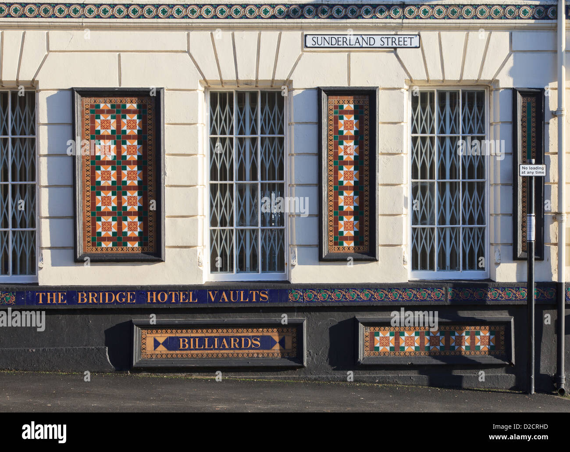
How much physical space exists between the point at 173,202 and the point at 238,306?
5.45 ft

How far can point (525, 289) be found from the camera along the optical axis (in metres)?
8.55

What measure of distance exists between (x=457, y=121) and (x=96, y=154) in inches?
197

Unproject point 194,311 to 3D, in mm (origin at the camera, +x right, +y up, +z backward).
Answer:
(-1243, -1171, -8547)

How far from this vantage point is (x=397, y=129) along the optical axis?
852cm

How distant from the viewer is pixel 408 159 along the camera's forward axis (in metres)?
8.73

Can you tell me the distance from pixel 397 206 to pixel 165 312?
137 inches

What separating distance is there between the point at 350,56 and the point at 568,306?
14.9 ft

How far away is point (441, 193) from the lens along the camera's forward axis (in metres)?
8.82

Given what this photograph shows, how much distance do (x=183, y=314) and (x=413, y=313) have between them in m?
3.14

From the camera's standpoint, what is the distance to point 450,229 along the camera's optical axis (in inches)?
347

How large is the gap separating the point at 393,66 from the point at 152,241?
404 centimetres

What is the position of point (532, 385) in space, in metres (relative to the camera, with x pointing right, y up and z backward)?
(3.28, -2.11, -8.27)

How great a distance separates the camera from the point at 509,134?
337 inches

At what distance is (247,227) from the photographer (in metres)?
8.76

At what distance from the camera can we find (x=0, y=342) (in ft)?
27.9

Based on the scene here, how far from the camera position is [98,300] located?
27.8 ft

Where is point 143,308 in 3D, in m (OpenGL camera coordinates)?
(-1.92, -1.12, -8.49)
